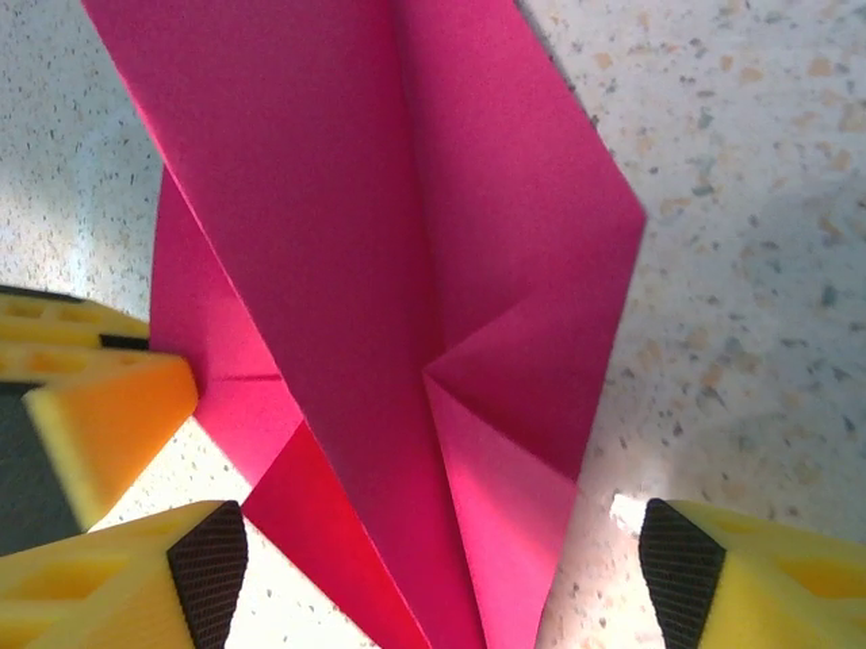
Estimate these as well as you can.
[request] how far to strafe and how far to raise or lower to aim at the paper near (x=406, y=271)
[m] Reply in plain English.
[reply] Jog 0.008 metres to the left and 0.034 metres up.
[request] what's the forward distance to the paper near (x=406, y=271) from the fingertips along the gripper's axis
[m] Reply in plain English.
[reply] That'd be 0.037 metres.
